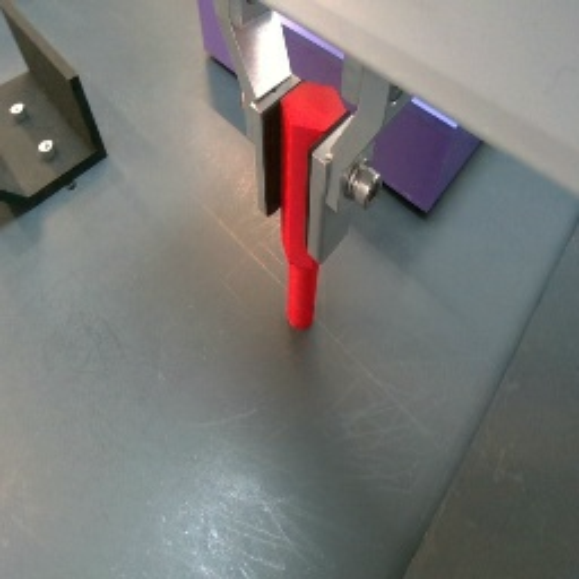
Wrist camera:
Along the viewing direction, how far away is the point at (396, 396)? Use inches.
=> Estimated at 7.0 inches.
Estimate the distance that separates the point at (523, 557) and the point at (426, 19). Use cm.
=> I'd say 13.0 centimeters.
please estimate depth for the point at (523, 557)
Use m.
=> Maybe 0.118 meters.
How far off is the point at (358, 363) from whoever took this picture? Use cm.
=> 18.7 centimeters.
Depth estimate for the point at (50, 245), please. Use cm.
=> Maybe 22.5 centimeters.
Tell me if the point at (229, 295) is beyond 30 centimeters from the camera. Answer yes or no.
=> No.
